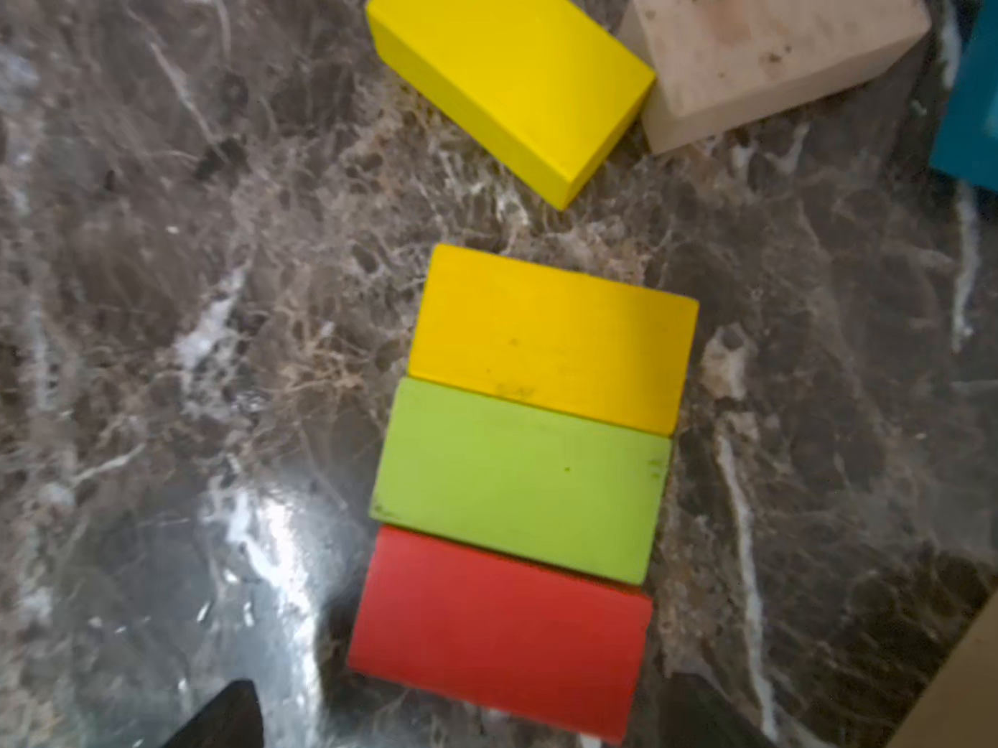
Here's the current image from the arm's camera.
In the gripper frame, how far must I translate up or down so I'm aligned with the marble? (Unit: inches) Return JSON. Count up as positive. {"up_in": 3.1}
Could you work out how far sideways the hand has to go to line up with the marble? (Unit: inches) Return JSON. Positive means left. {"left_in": 3.6}
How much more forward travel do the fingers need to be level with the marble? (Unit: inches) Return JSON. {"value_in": 2.8}
